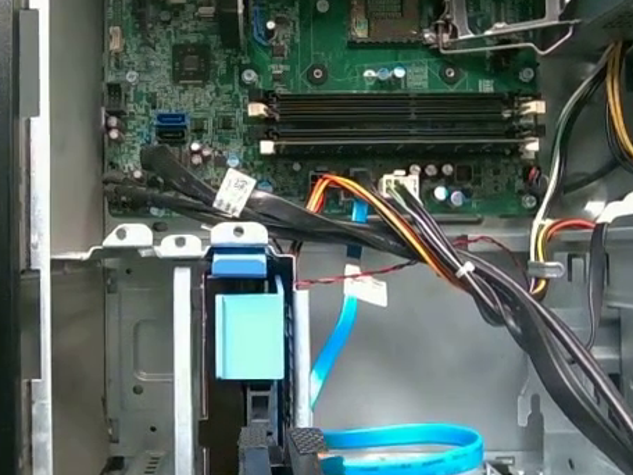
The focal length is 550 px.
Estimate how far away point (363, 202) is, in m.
0.272
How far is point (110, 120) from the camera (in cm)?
29.9
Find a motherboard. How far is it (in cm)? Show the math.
Location: (275, 53)
Edge pixels: (108, 51), (535, 60)
Size in pixels = √((535 − 108)² + (60 − 51)²) = 427 px
Real size ≈ 24.0 cm
Depth = focal length × real size ÷ size in pixels = 550 × 24.0 ÷ 427 = 30.9 cm
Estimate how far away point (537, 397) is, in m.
0.267
